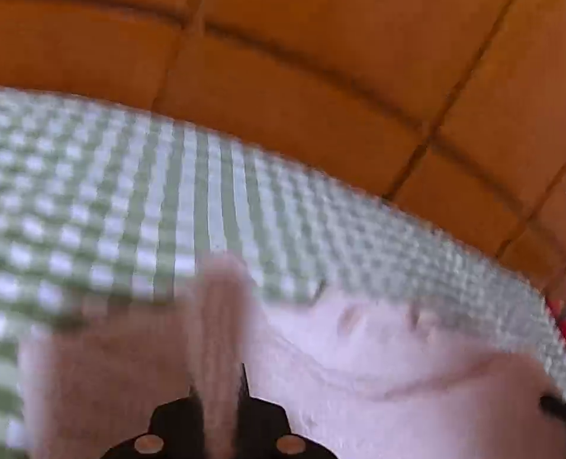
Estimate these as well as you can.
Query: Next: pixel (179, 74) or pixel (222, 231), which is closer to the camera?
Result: Pixel (222, 231).
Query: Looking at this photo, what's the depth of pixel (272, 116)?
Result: 20.1in.
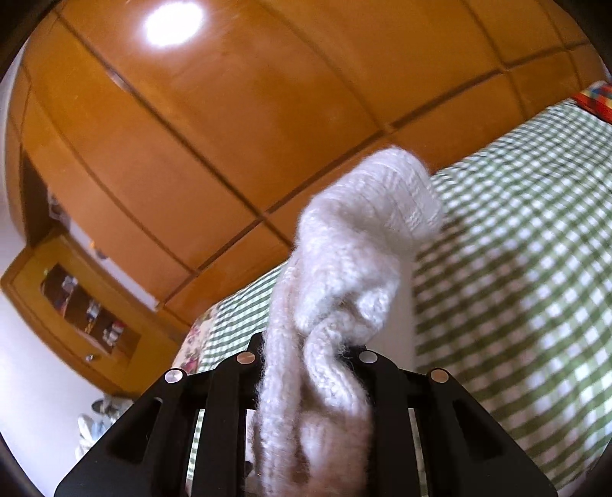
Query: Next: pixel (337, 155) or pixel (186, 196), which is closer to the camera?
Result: Pixel (337, 155).
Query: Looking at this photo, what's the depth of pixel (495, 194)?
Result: 11.5in.
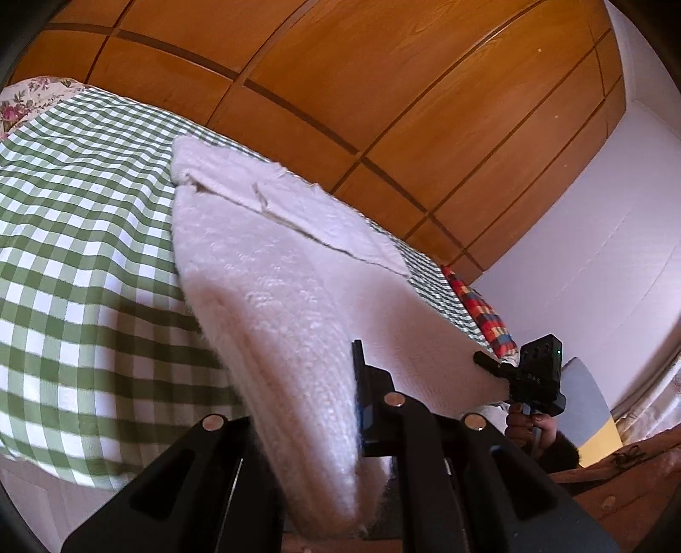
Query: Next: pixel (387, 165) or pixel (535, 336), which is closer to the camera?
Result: Pixel (387, 165).
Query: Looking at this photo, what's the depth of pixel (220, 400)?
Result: 6.3in.
